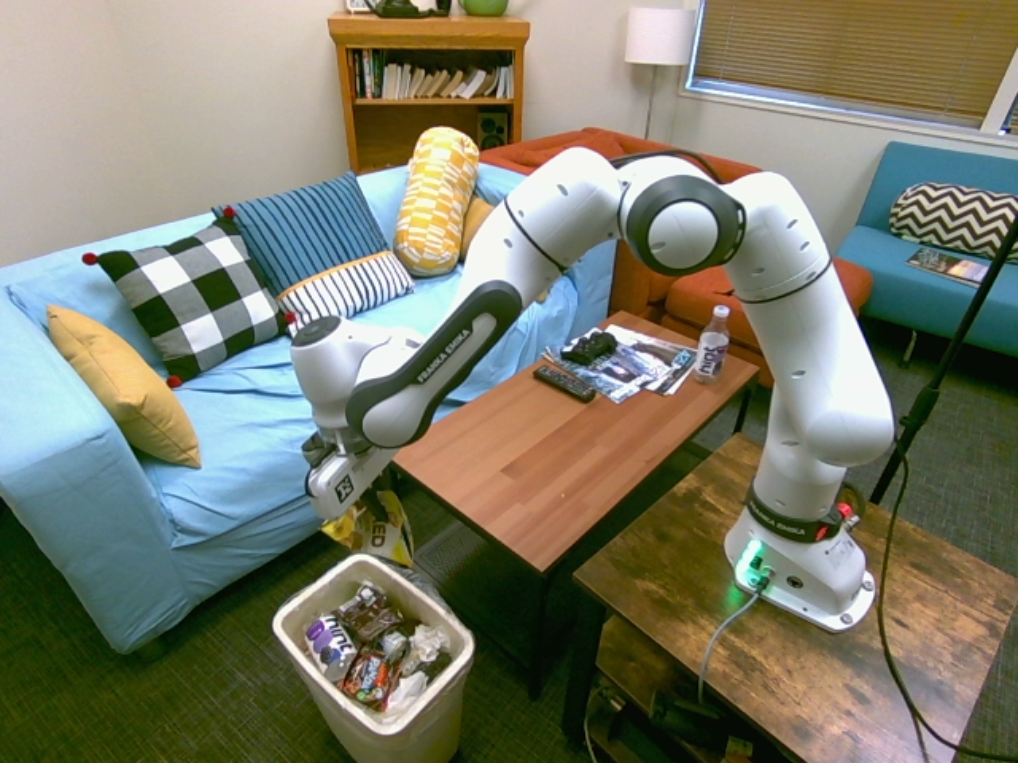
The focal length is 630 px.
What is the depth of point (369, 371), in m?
0.76
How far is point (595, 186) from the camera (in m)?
0.68
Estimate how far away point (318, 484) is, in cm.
83.8
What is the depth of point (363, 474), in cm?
89.9
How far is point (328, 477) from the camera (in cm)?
83.6
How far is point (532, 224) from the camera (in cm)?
69.7
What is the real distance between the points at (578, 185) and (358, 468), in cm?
48.9
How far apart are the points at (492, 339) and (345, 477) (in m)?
0.32
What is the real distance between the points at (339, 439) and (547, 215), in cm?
40.6
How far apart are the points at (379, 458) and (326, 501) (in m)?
0.11
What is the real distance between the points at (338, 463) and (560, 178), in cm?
46.9
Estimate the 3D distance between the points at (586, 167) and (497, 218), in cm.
11.2
